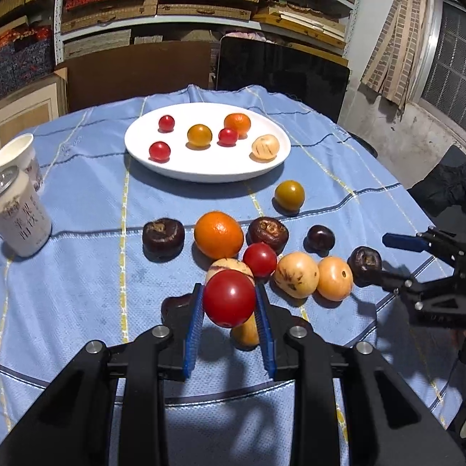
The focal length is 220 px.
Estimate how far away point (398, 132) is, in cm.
103.8
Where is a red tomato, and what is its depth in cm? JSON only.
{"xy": [228, 300], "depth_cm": 10.2}
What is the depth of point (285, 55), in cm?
95.6
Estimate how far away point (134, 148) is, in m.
0.268
